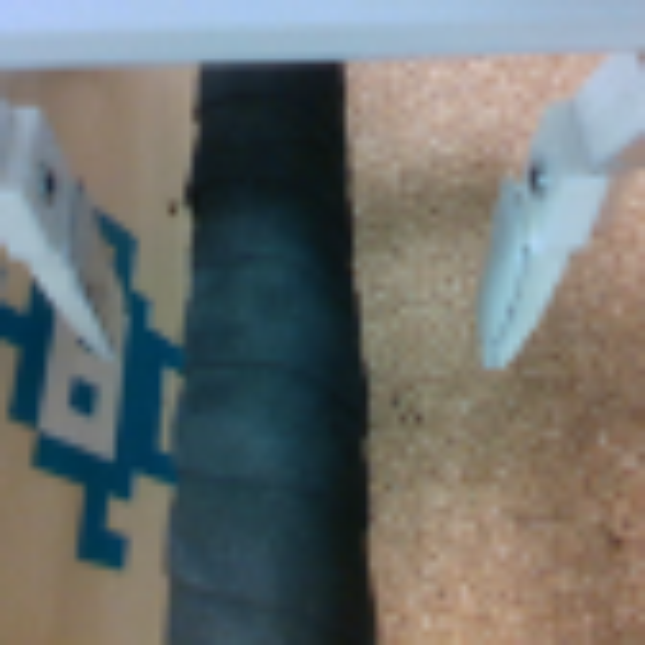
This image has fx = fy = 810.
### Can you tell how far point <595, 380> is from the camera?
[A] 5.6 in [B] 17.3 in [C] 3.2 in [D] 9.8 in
[D] 9.8 in

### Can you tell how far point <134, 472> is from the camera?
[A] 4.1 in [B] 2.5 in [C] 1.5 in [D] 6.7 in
[D] 6.7 in

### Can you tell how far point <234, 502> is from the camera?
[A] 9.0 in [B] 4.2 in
[B] 4.2 in

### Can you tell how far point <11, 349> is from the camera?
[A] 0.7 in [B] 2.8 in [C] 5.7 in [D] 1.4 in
[C] 5.7 in

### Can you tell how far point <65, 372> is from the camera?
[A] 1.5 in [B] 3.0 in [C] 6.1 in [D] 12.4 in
[C] 6.1 in

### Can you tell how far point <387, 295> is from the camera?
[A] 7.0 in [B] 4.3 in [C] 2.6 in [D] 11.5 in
[D] 11.5 in

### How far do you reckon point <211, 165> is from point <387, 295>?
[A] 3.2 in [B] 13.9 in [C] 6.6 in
[C] 6.6 in

